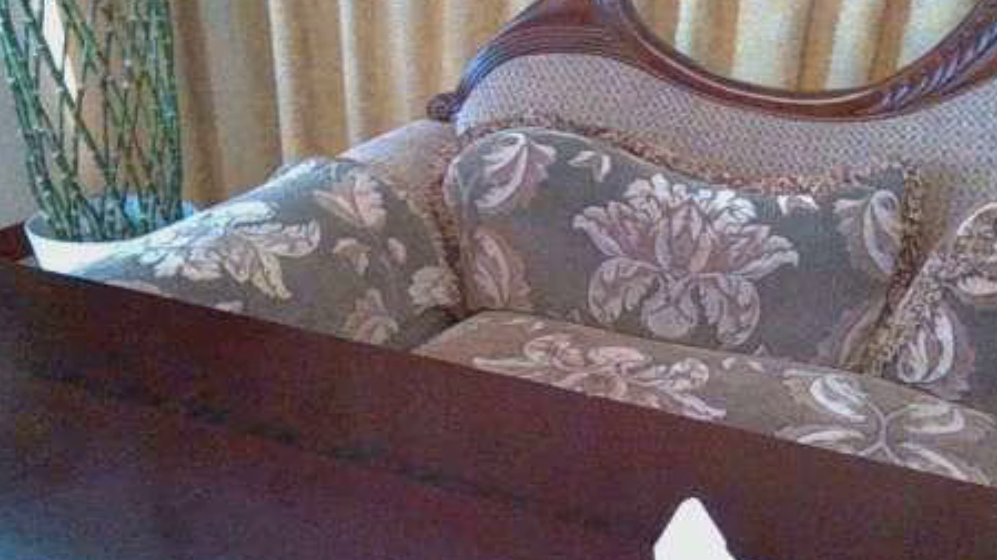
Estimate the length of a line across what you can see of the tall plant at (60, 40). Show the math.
Physical size ≈ 30.9 cm
Edge pixels: (0, 50), (169, 24)
Size in the image = √((169 − 0)² + (50 − 24)²) = 171 px
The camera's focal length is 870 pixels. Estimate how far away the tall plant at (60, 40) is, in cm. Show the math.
Depth = focal length × physical size ÷ size in the image = 870 × 30.9 ÷ 171 = 157.2 cm
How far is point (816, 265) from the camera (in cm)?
121.8
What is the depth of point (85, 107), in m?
1.714
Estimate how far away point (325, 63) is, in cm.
224.8
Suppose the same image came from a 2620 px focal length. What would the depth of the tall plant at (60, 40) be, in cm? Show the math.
Depth = focal length × physical size ÷ size in the image = 2620 × 30.9 ÷ 171 = 473.4 cm
